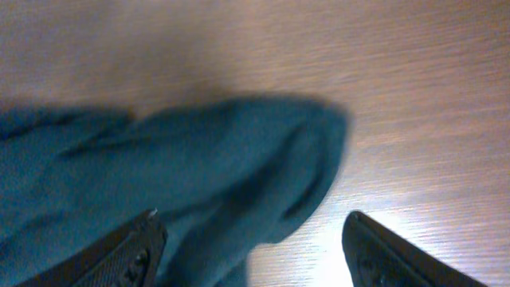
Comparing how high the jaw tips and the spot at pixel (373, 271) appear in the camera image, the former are higher.
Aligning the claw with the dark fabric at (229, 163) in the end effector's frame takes 1.9cm left and 2.6cm down.
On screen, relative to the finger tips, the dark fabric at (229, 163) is higher.
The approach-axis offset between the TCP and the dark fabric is 10.3cm.
